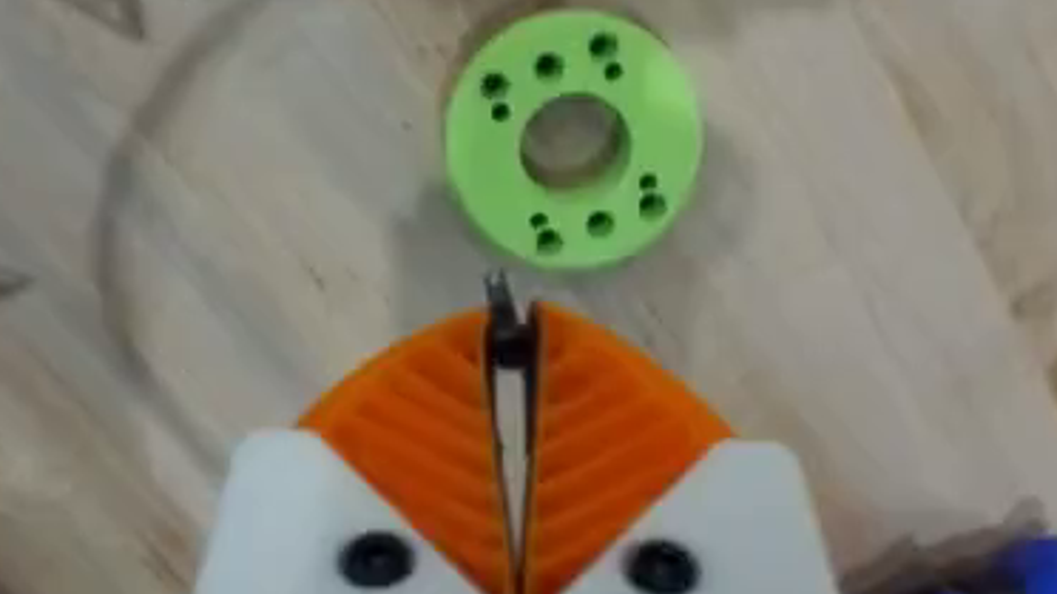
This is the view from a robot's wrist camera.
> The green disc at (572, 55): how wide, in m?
0.086 m.
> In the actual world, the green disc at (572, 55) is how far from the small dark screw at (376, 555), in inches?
9.2 in.
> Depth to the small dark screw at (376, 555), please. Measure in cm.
14.6 cm.
